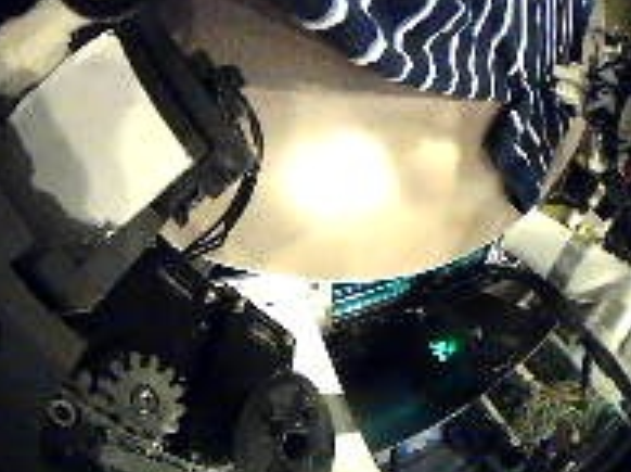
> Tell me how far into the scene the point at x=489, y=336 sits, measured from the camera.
37.1 cm
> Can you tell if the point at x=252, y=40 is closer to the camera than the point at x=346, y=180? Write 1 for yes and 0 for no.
1
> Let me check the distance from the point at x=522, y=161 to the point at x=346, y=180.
19.8 cm
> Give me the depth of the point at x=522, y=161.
19.9 cm
